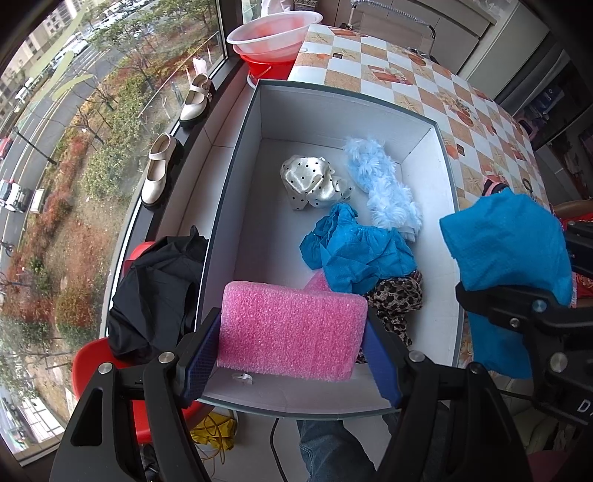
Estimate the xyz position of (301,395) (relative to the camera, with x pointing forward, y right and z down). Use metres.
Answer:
(0.160, 0.009, 0.116)

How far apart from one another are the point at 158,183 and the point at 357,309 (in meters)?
0.693

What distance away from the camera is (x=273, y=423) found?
68.3 cm

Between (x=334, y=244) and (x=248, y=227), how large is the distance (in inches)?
4.10

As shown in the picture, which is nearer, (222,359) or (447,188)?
(222,359)

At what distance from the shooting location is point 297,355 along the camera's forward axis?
0.098 metres

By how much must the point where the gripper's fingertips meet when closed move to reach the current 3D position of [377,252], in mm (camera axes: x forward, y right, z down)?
(46, 71, -35)

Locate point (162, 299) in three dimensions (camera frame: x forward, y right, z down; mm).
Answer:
(376, -242, 87)

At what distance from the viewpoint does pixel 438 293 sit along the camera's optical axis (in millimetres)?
184

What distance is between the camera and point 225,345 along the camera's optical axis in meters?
0.098

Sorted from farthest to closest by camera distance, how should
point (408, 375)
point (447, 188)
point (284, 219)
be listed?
point (284, 219), point (447, 188), point (408, 375)

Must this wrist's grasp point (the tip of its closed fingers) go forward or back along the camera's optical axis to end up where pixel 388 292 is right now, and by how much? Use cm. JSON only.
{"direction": "forward", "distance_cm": 5.4}

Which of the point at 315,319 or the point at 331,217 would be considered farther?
the point at 331,217

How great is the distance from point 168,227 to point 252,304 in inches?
29.42

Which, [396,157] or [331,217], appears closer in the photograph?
[331,217]

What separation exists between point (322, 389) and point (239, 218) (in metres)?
0.181

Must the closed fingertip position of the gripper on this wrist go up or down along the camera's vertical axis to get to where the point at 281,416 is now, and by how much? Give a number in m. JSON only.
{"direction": "down", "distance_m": 0.072}

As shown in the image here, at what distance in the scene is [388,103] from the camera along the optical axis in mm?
188

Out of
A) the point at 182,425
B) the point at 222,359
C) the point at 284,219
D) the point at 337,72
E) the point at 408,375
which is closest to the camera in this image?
the point at 182,425

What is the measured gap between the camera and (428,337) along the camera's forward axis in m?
0.184

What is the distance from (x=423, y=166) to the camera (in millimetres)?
224

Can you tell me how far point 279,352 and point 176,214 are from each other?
0.794 m

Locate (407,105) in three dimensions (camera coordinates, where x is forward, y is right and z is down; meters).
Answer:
(0.317, 0.217, -0.274)

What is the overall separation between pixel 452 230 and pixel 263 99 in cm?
22.5

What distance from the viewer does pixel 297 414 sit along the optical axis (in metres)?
0.124

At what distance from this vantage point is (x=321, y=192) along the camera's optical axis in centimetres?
20.8

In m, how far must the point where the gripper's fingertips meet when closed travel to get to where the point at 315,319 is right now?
0.032
